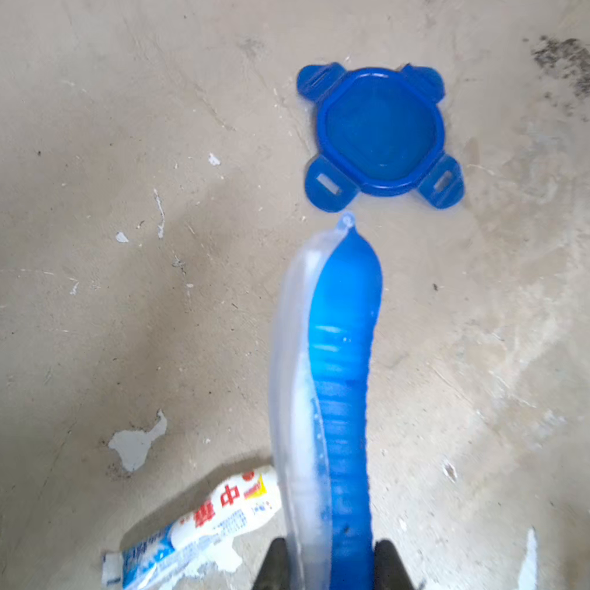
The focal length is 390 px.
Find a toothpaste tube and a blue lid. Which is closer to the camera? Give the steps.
Toothpaste tube: at (241, 505), depth ≈ 19.6 cm
Blue lid: at (381, 131), depth ≈ 25.7 cm
Depths: 19.6 < 25.7
Closer to the camera: toothpaste tube
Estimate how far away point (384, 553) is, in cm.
8.7
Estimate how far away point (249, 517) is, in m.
0.195
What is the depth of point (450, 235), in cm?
25.2
